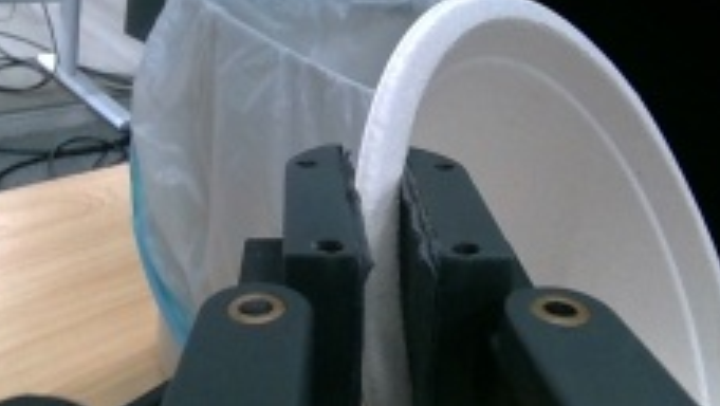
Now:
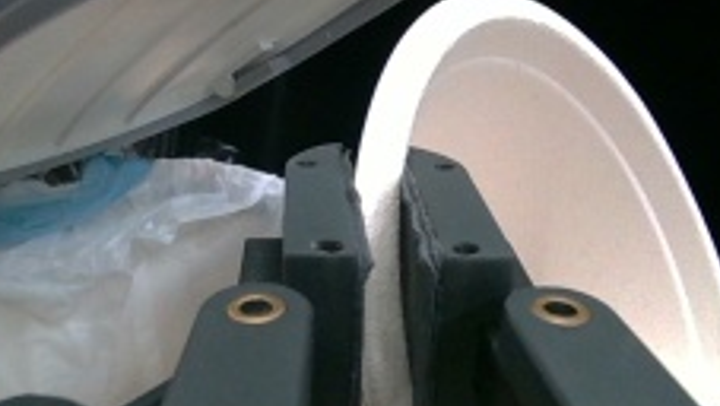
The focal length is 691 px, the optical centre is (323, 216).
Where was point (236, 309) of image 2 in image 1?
on the gripper
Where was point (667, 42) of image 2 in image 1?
out of view
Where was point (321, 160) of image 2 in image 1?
on the gripper
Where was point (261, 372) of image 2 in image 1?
on the gripper
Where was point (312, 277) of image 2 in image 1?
on the gripper
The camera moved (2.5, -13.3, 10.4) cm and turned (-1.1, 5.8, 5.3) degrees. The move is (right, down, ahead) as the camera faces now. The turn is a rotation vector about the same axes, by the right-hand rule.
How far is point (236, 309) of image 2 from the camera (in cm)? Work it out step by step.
In image 1: it moves with the camera, so can't triangulate
Depth by eye: about 7.7 cm
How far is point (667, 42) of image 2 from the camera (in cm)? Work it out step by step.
In image 1: out of view, so can't triangulate
Depth by eye: about 96.4 cm
